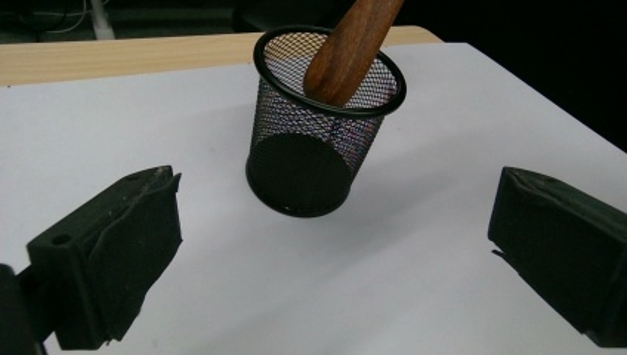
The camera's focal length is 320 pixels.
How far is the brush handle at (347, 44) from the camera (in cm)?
17.0
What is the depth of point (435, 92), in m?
0.396
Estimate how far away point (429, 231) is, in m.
0.250
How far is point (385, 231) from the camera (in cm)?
24.0
